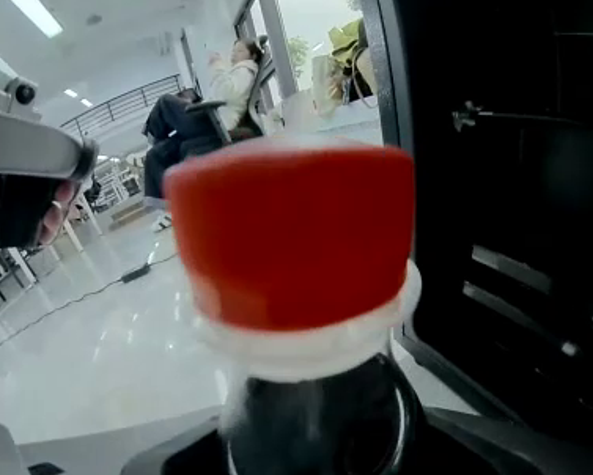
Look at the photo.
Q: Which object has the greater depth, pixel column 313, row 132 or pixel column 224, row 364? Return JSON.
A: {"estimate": "pixel column 313, row 132"}
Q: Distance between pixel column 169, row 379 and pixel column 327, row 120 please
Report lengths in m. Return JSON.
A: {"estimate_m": 1.286}
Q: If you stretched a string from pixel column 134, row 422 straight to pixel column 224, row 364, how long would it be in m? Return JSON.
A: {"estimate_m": 0.178}
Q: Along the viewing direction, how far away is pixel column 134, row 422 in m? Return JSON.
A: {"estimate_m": 0.267}
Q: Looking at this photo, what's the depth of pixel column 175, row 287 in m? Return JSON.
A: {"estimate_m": 0.662}
